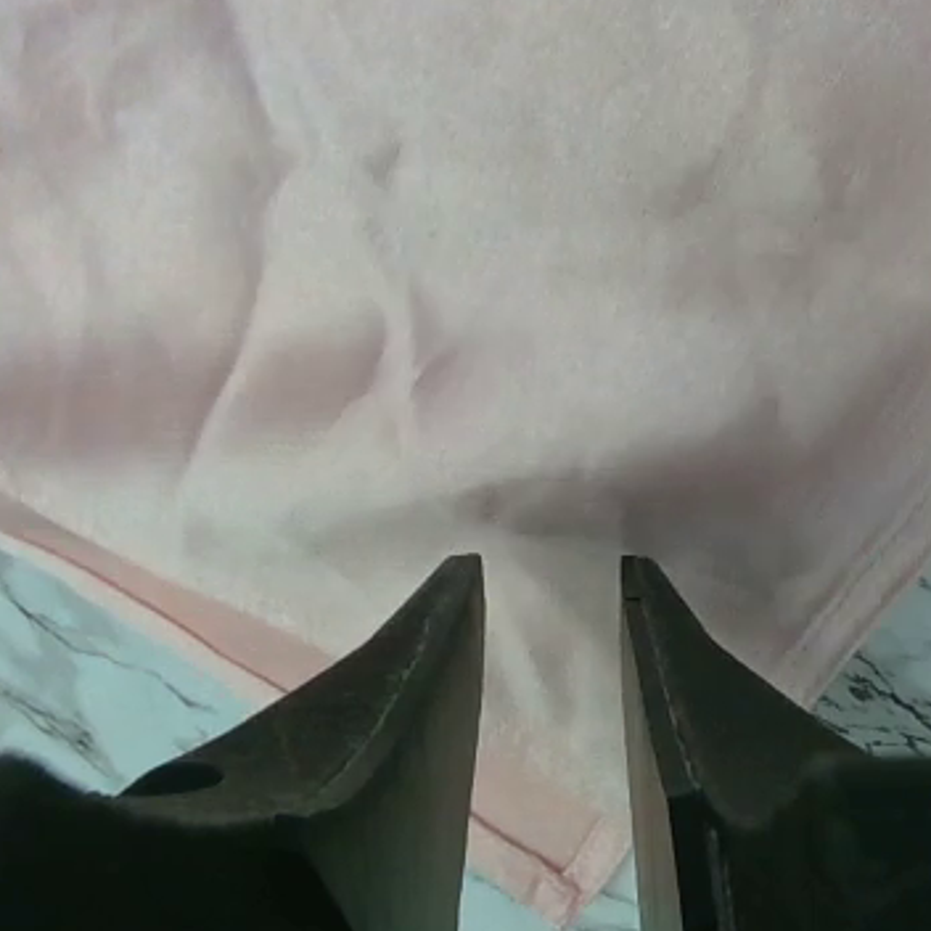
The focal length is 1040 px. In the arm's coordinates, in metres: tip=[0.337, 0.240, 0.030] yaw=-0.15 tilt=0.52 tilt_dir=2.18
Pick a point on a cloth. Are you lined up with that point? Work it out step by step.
Cloth: at (294, 202)
Where the gripper would land: (580, 538)
Offset right in the picture ≈ -0.044 m
Offset up in the picture ≈ 0.048 m
Picture right, in the arm's axes = (cos(yaw), sin(yaw)) = (cos(-0.15), sin(-0.15)) = (0.989, -0.149)
Picture up, in the arm's axes = (-sin(yaw), cos(yaw)) = (0.149, 0.989)
Move = offset right × picture right + offset up × picture up = -0.044 × (0.989, -0.149) + 0.048 × (0.149, 0.989) = (-0.036, 0.054) m
New position = tip + move = (0.337, 0.240) + (-0.036, 0.054) = (0.301, 0.294) m
Length of the move = √((-0.036)² + 0.054²) = 0.065 m
Lined up (within 0.02 m)? 0.065 ≥ 0.02, so no
